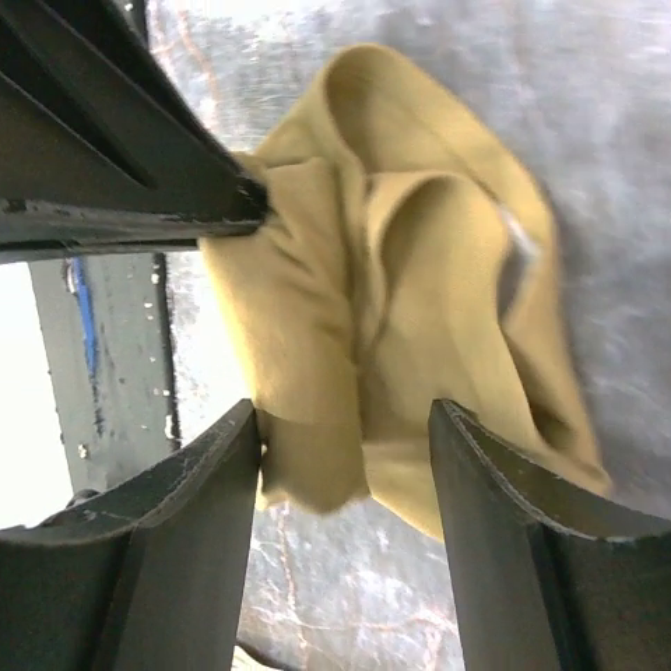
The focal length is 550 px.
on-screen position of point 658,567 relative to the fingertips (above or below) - below
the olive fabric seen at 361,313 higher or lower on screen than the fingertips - higher
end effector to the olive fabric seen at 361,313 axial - 2.1 cm
